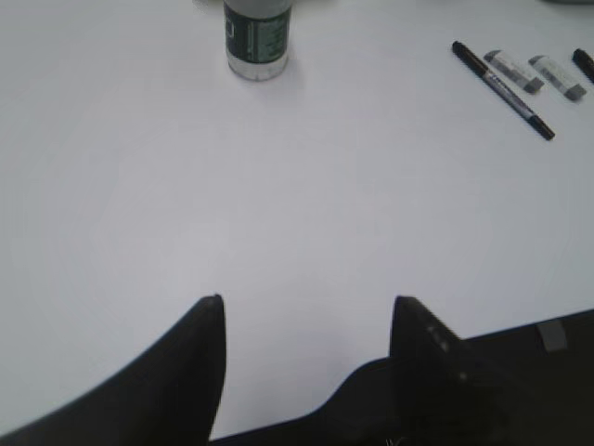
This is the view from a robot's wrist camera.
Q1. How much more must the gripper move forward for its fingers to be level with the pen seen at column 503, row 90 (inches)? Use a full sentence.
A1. For the fingertips to be even with the pen seen at column 503, row 90, the arm must advance 14.6 inches.

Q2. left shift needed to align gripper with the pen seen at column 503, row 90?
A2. No.

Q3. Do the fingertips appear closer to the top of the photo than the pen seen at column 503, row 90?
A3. No.

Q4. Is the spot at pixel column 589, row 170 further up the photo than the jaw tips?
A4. Yes.

